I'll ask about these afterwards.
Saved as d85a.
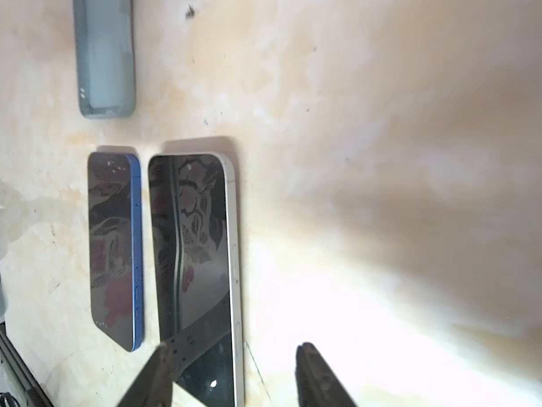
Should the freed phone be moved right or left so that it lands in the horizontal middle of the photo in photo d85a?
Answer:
Right.
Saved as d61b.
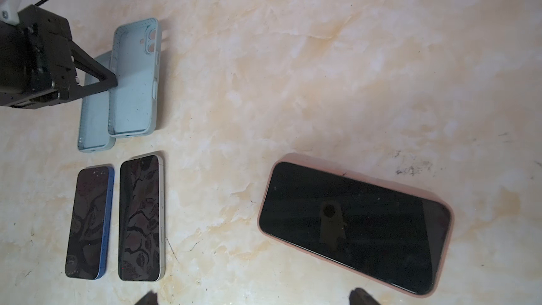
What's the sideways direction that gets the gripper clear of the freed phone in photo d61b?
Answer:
Left.
